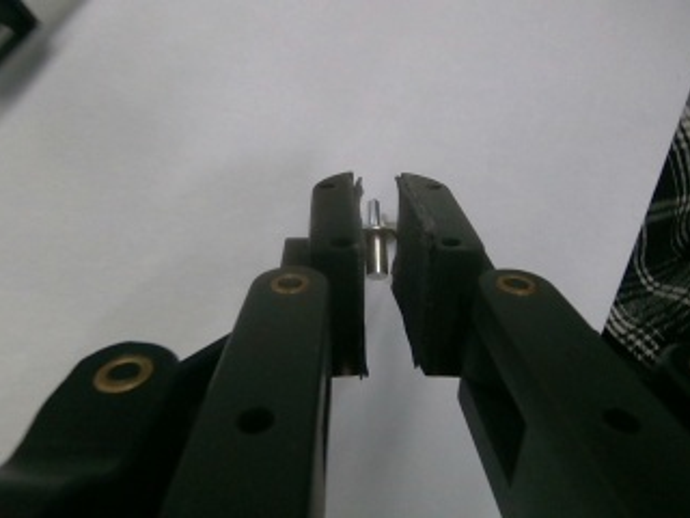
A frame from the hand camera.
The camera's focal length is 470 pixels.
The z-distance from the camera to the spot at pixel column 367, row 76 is 6.2 inches.
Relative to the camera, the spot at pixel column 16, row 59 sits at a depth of 5.4 inches.
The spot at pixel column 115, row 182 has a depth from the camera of 5.3 inches.
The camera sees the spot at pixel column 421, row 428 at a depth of 5.4 inches.
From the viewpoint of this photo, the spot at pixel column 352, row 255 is 3.5 inches away.
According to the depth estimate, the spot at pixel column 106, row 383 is 2.4 inches from the camera.
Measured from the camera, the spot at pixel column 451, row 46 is 6.6 inches away.
